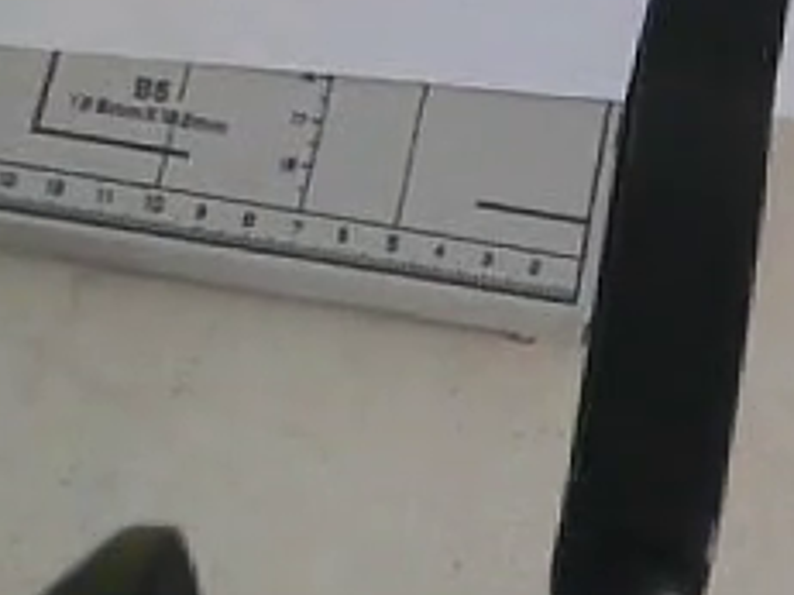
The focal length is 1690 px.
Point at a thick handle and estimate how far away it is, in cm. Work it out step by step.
Position in the image: (671, 311)
Endpoints: (603, 261), (749, 284)
Apparent size = sqrt((749 - 603)^2 + (284 - 261)^2) = 148 px
Physical size: about 1.8 cm
Depth = focal length * physical size / apparent size = 1690 * 1.8 / 148 = 20.6 cm
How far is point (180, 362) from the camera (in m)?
0.379
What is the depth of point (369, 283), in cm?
35.6
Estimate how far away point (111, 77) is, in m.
0.362
